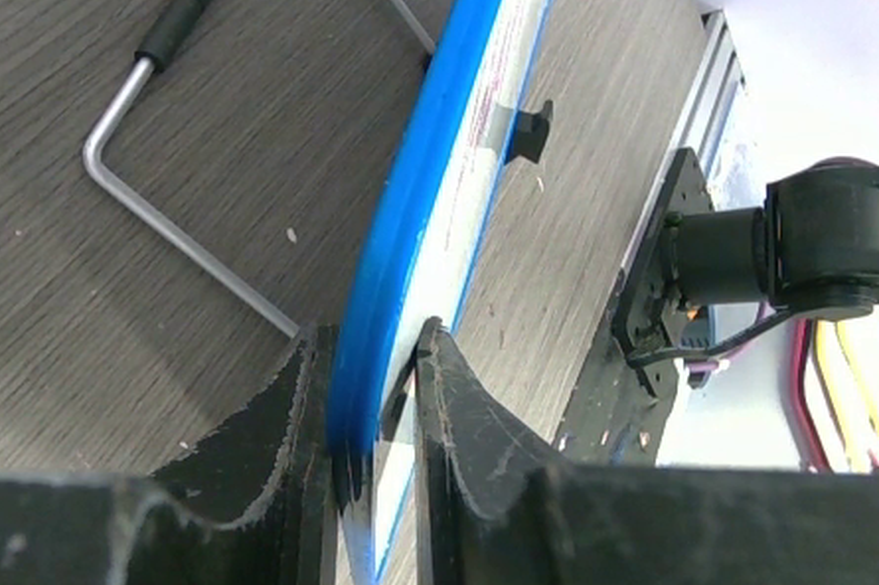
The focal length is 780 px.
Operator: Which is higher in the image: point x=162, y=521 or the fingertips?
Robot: The fingertips.
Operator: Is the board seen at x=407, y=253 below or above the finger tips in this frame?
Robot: Above.
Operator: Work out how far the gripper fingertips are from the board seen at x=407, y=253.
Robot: Approximately 0.051 m.
